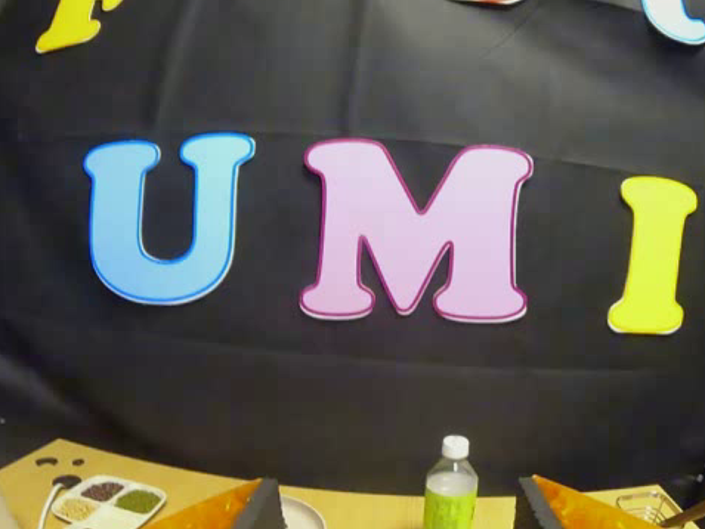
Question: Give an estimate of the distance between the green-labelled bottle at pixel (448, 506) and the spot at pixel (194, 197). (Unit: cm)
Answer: About 65.4 cm, straight-line.

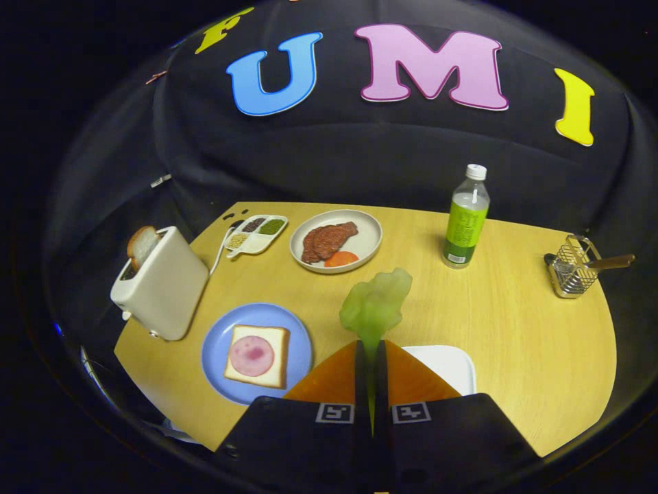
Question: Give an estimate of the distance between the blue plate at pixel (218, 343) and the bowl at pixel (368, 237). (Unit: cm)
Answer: About 39.9 cm, straight-line.

